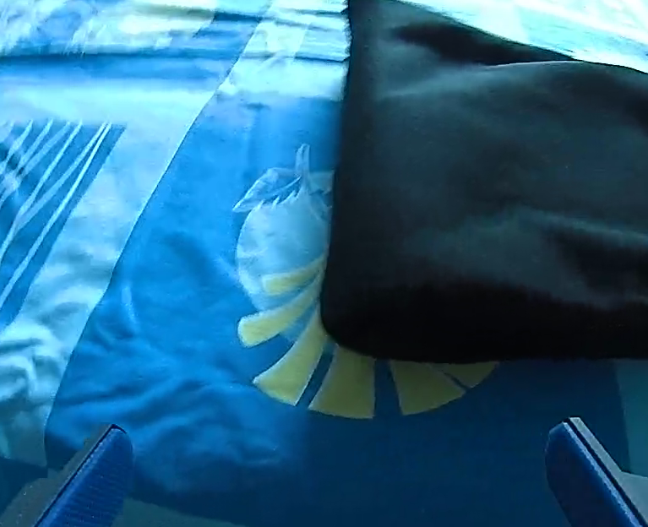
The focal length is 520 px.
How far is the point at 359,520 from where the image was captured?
0.16m

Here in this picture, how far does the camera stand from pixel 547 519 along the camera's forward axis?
0.516 ft

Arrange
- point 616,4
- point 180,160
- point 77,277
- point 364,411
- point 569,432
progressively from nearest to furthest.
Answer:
point 569,432, point 364,411, point 77,277, point 180,160, point 616,4

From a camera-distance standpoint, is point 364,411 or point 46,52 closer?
point 364,411

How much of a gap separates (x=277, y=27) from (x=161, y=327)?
0.28 metres

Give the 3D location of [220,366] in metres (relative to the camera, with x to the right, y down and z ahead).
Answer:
(-0.039, 0.038, 0.188)

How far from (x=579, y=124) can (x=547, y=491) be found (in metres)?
0.17

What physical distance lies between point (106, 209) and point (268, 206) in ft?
0.27

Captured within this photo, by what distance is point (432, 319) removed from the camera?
0.16 m

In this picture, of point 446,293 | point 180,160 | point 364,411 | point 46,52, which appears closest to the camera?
point 446,293

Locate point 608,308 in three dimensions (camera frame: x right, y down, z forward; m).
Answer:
(0.100, 0.015, 0.163)

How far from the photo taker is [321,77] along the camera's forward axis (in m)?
0.33

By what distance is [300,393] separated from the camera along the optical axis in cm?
18.4

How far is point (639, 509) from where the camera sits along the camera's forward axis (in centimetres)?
7.3

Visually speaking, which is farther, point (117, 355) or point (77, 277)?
point (77, 277)

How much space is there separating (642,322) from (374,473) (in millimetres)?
112

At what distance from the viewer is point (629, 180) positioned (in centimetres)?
20.9

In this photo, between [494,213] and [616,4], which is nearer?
[494,213]

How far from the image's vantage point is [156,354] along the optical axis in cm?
19.1

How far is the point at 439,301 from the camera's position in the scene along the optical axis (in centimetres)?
16.0

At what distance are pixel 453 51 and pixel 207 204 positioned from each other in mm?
157

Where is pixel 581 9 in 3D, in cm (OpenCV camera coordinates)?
(28.6, -28.9, 48.3)

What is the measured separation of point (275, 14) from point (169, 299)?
29.0 cm
